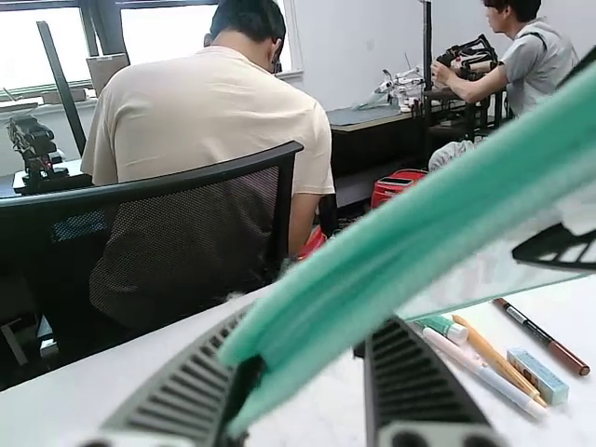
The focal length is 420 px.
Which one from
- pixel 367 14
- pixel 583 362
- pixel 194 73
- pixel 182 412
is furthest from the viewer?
pixel 367 14

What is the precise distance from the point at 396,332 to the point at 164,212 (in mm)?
632

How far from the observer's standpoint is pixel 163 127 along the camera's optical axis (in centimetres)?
74.4

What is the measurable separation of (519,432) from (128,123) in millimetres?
708

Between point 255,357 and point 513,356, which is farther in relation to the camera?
point 513,356

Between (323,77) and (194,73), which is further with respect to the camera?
(323,77)

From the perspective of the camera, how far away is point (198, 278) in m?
0.780

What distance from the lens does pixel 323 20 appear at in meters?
3.111

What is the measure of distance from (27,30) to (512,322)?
2.846m

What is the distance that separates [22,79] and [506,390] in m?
2.860

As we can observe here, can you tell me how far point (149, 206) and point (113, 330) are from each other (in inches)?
10.25

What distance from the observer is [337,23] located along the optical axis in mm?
3136

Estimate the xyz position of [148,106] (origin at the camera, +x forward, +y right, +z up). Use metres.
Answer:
(0.737, -0.260, 0.201)

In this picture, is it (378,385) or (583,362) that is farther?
(583,362)

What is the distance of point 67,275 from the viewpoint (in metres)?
0.693

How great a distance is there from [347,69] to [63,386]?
3135 millimetres

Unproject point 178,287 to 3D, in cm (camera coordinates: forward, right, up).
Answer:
(76.8, -21.7, -11.9)

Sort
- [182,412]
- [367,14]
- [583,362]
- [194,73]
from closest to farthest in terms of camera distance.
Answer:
[182,412]
[583,362]
[194,73]
[367,14]

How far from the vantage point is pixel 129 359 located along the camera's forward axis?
0.530m

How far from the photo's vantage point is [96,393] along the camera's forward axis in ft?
1.591

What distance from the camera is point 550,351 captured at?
413mm

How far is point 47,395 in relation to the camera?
19.58 inches

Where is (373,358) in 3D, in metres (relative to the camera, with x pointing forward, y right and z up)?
(0.100, 0.018, -0.032)
